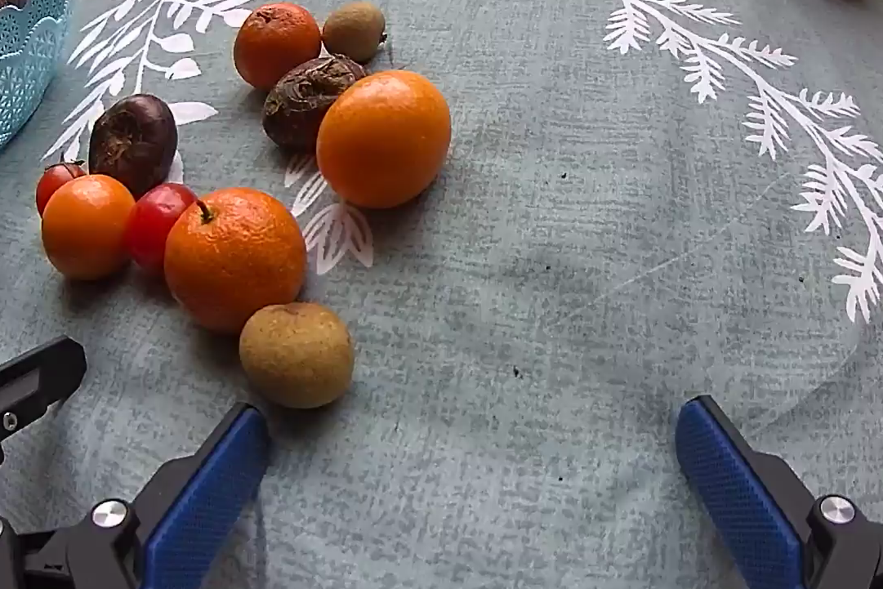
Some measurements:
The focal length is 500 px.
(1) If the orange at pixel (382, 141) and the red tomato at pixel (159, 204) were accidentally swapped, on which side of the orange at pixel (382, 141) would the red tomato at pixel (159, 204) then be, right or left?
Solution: right
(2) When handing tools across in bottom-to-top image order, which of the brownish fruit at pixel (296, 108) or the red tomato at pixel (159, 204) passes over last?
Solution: the brownish fruit
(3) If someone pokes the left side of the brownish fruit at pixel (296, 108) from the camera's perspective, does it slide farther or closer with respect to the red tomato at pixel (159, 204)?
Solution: farther
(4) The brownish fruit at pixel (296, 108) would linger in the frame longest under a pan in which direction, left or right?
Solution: left
